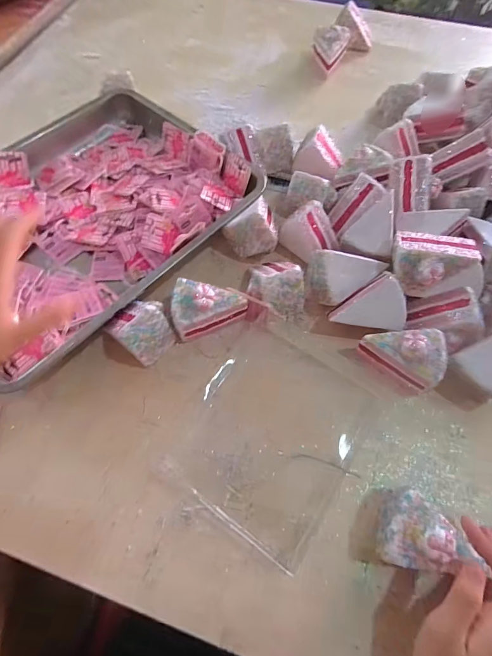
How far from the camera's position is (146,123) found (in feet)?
1.966

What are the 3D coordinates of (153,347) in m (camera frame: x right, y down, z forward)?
(-0.106, 0.022, 0.409)

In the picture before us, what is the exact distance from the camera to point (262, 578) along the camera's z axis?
1.099 ft

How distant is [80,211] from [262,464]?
17.12 inches

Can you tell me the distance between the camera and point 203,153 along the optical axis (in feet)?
1.740

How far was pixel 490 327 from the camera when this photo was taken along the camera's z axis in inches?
16.91

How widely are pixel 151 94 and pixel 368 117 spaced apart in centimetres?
39.7

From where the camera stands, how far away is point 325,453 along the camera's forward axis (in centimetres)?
39.1

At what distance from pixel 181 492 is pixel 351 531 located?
6.91 inches

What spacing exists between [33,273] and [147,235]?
0.159m

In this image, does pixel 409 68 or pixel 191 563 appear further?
pixel 409 68

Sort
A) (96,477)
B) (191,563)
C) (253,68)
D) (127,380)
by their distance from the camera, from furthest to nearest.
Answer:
1. (253,68)
2. (127,380)
3. (96,477)
4. (191,563)

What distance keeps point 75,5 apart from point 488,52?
0.945m

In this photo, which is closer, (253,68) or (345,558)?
(345,558)

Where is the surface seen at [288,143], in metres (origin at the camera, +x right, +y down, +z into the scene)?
(0.067, -0.286, 0.555)

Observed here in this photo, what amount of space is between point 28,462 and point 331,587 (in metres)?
0.330

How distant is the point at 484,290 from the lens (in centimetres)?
44.7

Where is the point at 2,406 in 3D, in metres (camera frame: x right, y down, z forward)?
(-0.275, 0.089, 0.403)

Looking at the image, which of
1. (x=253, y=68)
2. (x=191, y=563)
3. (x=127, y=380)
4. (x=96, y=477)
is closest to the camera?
(x=191, y=563)

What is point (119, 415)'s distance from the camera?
15.98 inches

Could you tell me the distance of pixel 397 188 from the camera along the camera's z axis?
0.497m

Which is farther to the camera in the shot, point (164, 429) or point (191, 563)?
point (164, 429)

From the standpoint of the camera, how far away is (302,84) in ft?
2.254
